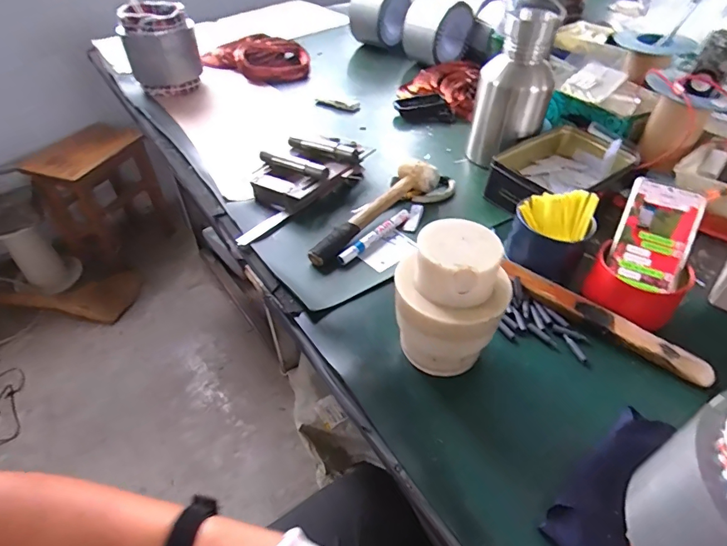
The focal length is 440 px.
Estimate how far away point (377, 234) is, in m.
0.64
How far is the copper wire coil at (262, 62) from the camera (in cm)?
114.7
